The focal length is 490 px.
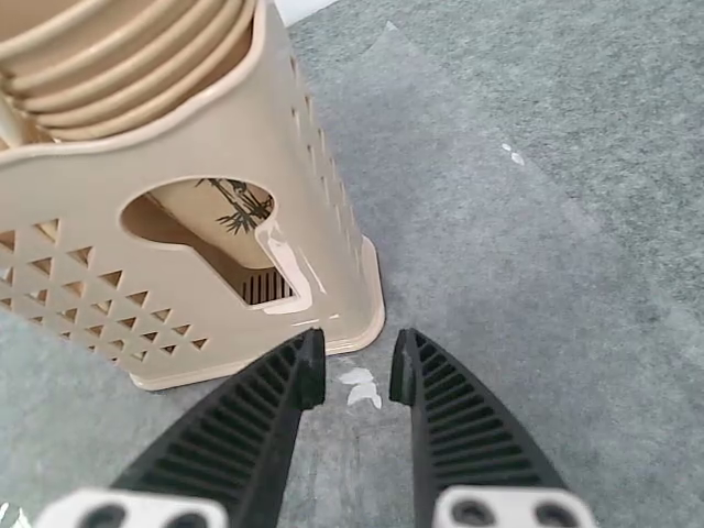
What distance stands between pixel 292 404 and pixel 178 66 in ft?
0.276

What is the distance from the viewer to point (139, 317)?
20.6 cm

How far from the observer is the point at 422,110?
344 mm

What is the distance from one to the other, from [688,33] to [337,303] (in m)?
0.291

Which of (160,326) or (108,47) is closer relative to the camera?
(108,47)

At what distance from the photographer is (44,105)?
4.68 inches

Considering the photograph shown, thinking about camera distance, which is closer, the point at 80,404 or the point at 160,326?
the point at 160,326

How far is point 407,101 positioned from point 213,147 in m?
0.244

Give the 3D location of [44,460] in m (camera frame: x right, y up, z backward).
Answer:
(-0.173, -0.107, -0.270)

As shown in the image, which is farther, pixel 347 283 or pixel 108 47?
pixel 347 283

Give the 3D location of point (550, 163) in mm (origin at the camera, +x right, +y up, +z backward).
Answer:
(109, 59, -289)

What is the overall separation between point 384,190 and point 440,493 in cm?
24.7

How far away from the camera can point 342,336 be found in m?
0.238

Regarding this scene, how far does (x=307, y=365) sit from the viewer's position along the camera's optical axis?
12.0cm

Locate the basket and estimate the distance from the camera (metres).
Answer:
(220, 320), 0.211 metres

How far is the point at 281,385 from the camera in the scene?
11.0 cm

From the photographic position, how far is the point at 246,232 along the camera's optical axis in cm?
18.1

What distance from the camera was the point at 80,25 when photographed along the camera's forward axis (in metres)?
0.105
